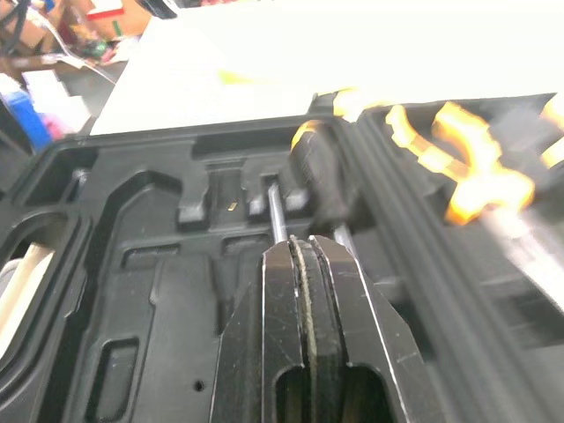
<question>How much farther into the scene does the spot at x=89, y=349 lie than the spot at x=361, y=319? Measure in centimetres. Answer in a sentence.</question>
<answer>The depth offset of the spot at x=89, y=349 relative to the spot at x=361, y=319 is 6.7 cm.</answer>
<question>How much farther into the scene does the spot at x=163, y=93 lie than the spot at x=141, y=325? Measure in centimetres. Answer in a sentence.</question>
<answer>The depth offset of the spot at x=163, y=93 relative to the spot at x=141, y=325 is 19.5 cm.</answer>
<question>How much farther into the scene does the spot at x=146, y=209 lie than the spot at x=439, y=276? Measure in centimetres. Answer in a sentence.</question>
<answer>The depth offset of the spot at x=146, y=209 relative to the spot at x=439, y=276 is 6.3 cm.</answer>
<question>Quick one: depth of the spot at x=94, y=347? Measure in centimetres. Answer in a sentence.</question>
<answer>Relative to the camera, the spot at x=94, y=347 sits at a depth of 13.1 cm.</answer>
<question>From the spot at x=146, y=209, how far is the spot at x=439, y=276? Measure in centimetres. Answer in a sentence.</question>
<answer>The direct distance between the spot at x=146, y=209 and the spot at x=439, y=276 works out to 14.9 cm.</answer>
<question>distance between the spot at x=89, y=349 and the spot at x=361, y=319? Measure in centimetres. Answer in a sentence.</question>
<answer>The direct distance between the spot at x=89, y=349 and the spot at x=361, y=319 works out to 11.4 cm.</answer>
